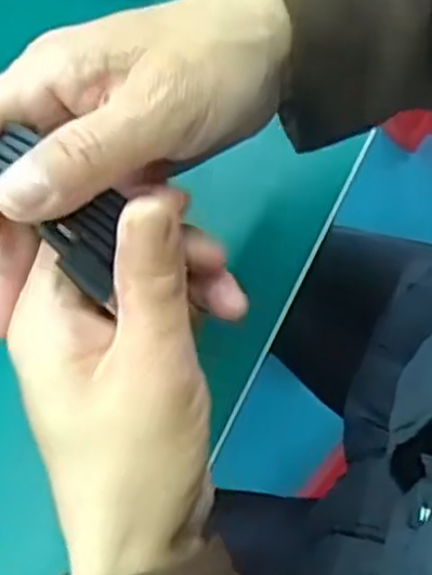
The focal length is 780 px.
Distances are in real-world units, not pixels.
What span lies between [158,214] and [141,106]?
33mm

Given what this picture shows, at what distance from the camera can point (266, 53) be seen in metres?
0.251

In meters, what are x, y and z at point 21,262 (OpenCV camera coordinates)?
(-0.070, -0.009, 0.277)

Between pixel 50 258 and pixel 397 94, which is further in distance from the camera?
pixel 397 94

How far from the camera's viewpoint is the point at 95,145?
0.228 m

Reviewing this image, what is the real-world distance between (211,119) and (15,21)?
290mm

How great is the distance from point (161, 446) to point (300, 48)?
0.142m

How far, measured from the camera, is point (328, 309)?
63.0 centimetres

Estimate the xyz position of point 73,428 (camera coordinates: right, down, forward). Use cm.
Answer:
(-4.2, 4.1, 22.7)

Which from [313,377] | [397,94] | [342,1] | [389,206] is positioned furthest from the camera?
[389,206]

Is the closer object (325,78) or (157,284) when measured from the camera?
(157,284)

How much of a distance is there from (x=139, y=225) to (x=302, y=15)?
97 millimetres

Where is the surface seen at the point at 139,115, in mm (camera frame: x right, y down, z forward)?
(-23, -51, 229)

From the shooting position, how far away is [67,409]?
22.8 centimetres

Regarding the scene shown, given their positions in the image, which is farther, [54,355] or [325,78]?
[325,78]

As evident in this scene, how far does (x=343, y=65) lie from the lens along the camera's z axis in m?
0.277

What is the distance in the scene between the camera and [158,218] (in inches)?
8.89

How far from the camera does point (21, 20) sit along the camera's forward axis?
0.474 metres

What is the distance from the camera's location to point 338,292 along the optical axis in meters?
0.626

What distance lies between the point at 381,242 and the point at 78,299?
40.5cm

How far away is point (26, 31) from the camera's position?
1.572ft

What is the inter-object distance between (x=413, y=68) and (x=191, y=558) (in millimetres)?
191

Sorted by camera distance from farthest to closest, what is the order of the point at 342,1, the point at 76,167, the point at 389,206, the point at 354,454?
1. the point at 389,206
2. the point at 354,454
3. the point at 342,1
4. the point at 76,167
